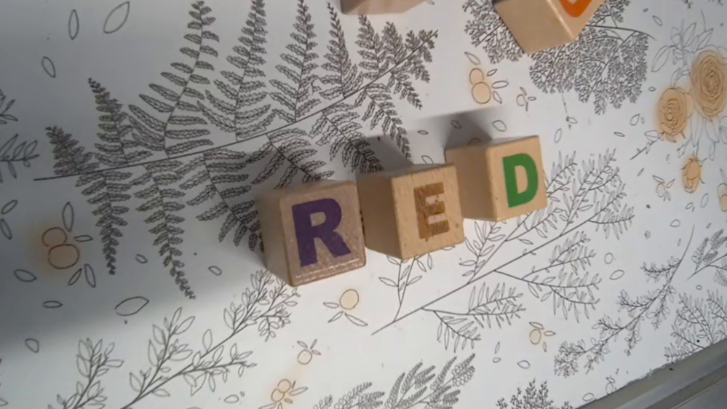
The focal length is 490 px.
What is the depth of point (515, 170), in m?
0.20
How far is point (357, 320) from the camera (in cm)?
20.7
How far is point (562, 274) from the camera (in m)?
0.26
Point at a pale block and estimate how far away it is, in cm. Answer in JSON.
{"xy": [309, 218], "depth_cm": 16.6}
